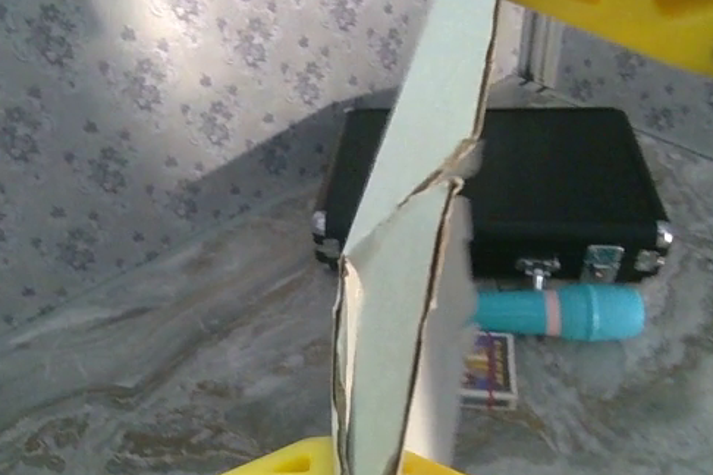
- Which side of centre, right or left, is the only one the part of the black case at pixel 564,198 is absent from?
- Left
- Gust hitting the small printed packet at pixel 489,384 on its outward-facing side: would it move right or left in the photo?
- Left
